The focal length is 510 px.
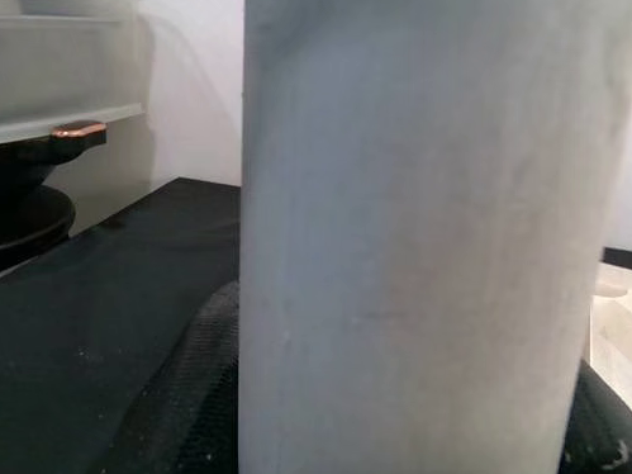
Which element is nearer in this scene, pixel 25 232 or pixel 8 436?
pixel 8 436

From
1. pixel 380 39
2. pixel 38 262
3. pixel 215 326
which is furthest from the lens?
pixel 38 262

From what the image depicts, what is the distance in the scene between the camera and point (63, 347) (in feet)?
1.055

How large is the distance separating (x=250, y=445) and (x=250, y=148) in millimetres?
35

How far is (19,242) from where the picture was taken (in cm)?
46.5

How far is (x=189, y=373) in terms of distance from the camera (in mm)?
65

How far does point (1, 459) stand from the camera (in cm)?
24.4

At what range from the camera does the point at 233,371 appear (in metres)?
0.065

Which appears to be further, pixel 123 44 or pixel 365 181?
pixel 123 44

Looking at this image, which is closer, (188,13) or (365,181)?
(365,181)

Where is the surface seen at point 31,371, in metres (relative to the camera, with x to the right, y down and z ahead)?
(-0.168, 0.080, 0.300)

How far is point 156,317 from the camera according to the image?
0.362 metres

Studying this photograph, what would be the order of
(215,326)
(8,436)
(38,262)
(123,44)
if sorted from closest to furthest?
(215,326) < (8,436) < (38,262) < (123,44)

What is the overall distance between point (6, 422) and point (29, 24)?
36.2 cm

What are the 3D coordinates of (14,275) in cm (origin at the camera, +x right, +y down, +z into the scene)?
(-23.4, 3.0, 39.5)

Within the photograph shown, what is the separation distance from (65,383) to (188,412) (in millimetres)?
276

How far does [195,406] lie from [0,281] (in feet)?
1.298

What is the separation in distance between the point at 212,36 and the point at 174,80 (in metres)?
0.079

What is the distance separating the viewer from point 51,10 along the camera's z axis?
0.474m

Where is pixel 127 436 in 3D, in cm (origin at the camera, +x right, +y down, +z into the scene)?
(-2.3, 2.4, 6.1)

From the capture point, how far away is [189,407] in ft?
0.200

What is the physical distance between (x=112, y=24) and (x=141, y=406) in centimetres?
58.0

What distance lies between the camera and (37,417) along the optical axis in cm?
27.0
